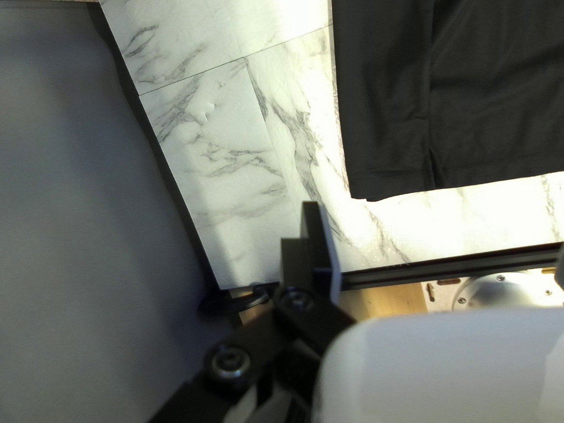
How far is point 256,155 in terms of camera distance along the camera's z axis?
21.95 inches

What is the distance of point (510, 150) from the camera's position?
1.568ft

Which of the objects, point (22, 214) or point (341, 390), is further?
point (22, 214)

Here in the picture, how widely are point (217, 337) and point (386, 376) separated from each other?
651 mm

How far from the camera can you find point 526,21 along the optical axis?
0.430 meters

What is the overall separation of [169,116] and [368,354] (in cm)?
53.8

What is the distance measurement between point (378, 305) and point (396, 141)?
238mm

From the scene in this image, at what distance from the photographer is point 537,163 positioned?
47.5cm

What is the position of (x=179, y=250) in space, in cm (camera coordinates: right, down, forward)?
(-15.2, 5.8, 63.2)

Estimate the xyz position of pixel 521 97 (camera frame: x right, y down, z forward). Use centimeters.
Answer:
(24.7, -11.7, 45.6)

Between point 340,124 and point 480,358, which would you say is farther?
point 340,124

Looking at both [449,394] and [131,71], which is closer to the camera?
[449,394]

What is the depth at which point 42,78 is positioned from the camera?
464mm

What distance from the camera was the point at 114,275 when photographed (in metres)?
0.508

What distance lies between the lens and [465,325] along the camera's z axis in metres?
0.080

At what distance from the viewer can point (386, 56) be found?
46.9cm

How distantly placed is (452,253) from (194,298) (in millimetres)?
371
